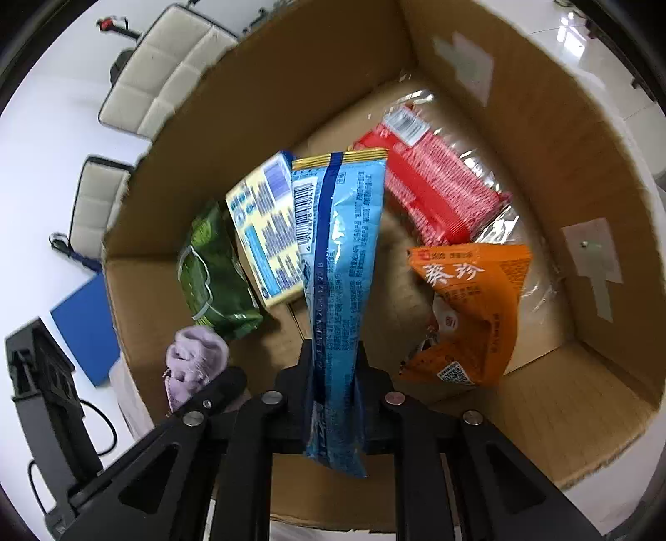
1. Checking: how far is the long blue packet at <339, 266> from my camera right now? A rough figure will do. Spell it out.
seventy-nine millimetres
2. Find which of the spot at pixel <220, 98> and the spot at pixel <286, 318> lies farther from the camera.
the spot at pixel <286, 318>
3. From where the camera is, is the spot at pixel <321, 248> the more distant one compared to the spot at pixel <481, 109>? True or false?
false
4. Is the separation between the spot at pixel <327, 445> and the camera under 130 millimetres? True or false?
true
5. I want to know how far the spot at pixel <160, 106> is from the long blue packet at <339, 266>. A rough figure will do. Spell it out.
eight hundred five millimetres
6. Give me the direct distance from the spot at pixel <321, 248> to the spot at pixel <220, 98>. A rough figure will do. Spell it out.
one hundred thirty-nine millimetres
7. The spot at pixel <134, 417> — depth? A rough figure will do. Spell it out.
four hundred twenty-eight millimetres
